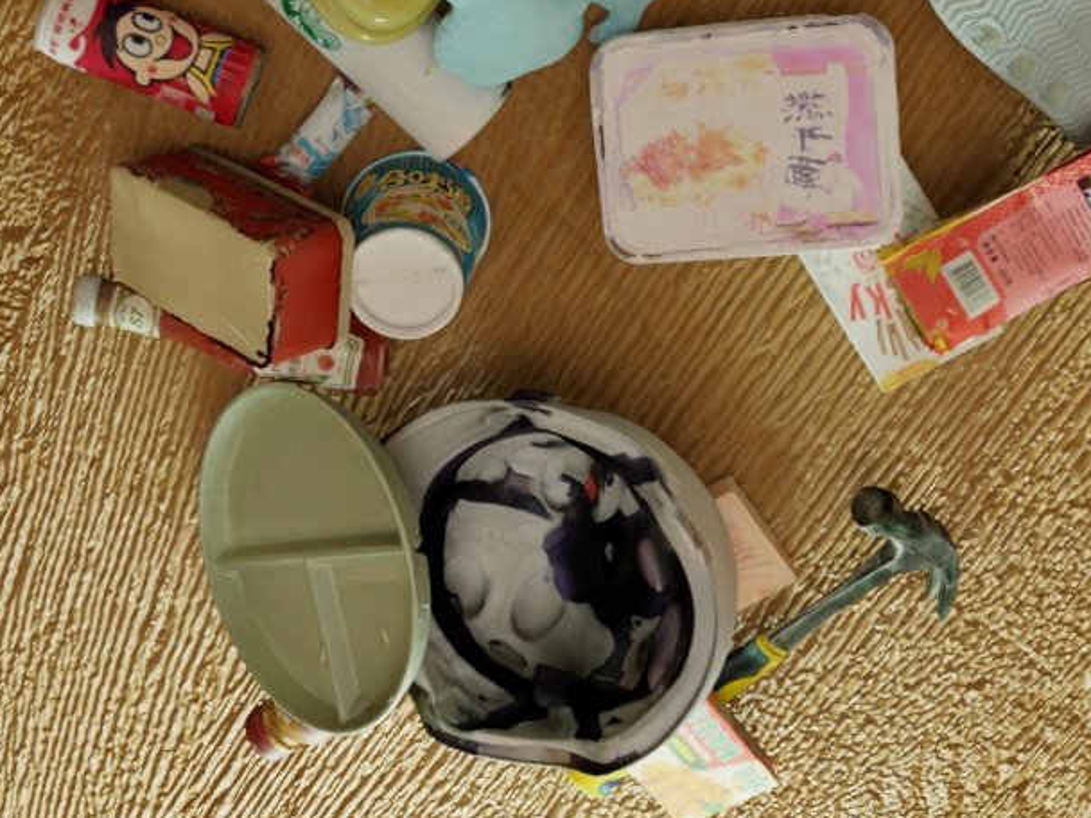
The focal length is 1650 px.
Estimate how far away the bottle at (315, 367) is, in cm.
106.0
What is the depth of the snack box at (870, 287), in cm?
103.2
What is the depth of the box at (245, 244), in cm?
98.4
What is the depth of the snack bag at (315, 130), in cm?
102.7
